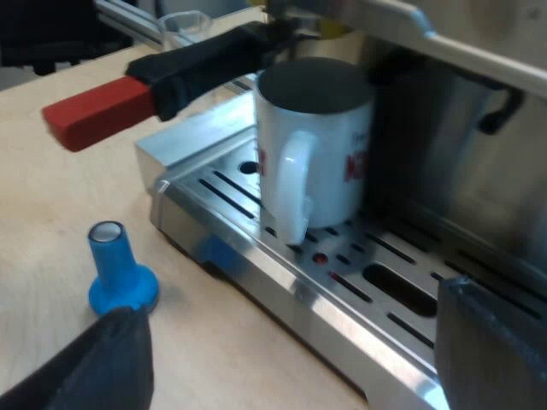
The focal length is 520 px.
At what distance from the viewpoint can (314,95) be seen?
347 millimetres

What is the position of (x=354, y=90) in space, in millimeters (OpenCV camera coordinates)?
(47, -81, 339)

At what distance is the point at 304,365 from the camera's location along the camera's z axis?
1.169 ft

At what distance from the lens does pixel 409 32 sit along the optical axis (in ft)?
0.750

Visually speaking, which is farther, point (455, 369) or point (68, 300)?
point (68, 300)

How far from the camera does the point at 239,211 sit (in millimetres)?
390

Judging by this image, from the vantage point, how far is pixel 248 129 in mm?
483

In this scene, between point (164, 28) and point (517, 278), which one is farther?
point (164, 28)

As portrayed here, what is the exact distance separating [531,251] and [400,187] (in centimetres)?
9.9

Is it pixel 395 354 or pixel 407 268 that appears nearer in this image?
pixel 395 354

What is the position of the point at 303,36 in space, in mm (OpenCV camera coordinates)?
(13, -102, 301)

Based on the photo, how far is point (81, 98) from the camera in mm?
242

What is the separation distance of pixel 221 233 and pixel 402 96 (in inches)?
6.17

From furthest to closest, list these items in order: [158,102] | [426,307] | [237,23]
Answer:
1. [237,23]
2. [426,307]
3. [158,102]

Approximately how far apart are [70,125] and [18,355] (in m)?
0.210

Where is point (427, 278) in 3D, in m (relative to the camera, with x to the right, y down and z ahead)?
(0.095, 0.042, 0.339)

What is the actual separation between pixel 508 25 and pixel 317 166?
0.153 metres

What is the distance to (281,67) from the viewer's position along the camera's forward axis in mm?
349

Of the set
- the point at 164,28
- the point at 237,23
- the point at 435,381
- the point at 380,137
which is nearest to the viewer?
the point at 435,381

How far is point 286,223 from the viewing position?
12.75 inches

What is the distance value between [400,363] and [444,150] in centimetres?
14.2

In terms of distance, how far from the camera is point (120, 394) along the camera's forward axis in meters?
0.091

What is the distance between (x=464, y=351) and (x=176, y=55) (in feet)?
0.706
